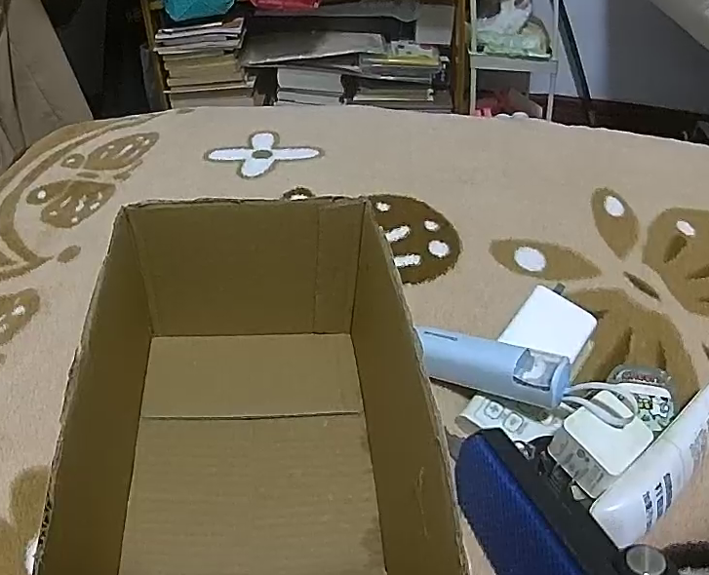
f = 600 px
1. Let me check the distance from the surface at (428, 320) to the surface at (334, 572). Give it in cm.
19.3 centimetres
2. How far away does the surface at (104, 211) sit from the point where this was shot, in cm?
51.4 centimetres
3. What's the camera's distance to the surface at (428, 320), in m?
0.422 metres
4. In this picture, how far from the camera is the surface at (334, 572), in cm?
28.3 centimetres
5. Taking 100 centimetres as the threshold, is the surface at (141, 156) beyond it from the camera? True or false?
False
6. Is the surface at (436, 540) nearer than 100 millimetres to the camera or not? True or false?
False
